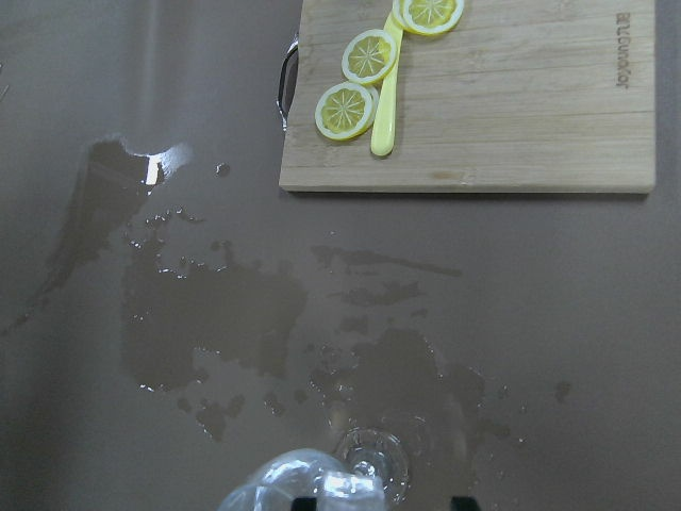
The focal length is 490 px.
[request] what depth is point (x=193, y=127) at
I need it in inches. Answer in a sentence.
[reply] Point (x=193, y=127) sits 22.3 in from the camera.
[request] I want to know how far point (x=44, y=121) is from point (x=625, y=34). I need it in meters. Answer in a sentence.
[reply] Point (x=44, y=121) and point (x=625, y=34) are 0.678 m apart.
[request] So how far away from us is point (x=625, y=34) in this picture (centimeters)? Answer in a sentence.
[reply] The distance between the lens and point (x=625, y=34) is 41.3 cm.
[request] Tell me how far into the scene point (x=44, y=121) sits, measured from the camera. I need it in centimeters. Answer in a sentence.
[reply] Point (x=44, y=121) appears at a camera distance of 65.2 cm.
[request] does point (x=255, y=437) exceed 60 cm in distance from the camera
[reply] nope
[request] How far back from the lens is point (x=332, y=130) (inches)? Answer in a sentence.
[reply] The camera is separated from point (x=332, y=130) by 18.8 in.
